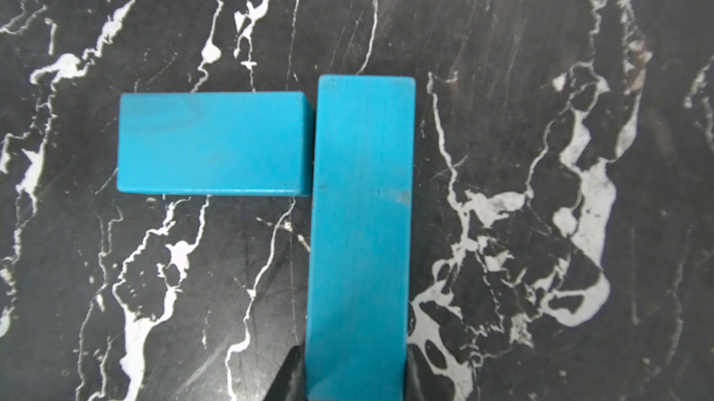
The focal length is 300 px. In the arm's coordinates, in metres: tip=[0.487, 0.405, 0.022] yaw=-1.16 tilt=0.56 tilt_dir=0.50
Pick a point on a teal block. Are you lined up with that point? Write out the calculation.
Teal block: pixel (356, 338)
Spot straight below the gripper: (359, 359)
Error right in the image ~ 0.000 m
Error up in the image ~ 0.012 m
Image right, in the arm's axes = (cos(yaw), sin(yaw)) = (cos(-1.16), sin(-1.16)) = (0.399, -0.917)
Image up, in the arm's axes = (-sin(yaw), cos(yaw)) = (0.917, 0.399)
Move = error right * image right + error up * image up = 0.000 * (0.399, -0.917) + 0.012 * (0.917, 0.399) = (0.011, 0.005) m
Target = tip + move = (0.487, 0.405) + (0.011, 0.005) = (0.498, 0.410) m
Length of the move = sqrt(0.011**2 + 0.005**2) = 0.012 m
Lined up (within 0.02 m)? 0.012 < 0.02, so yes
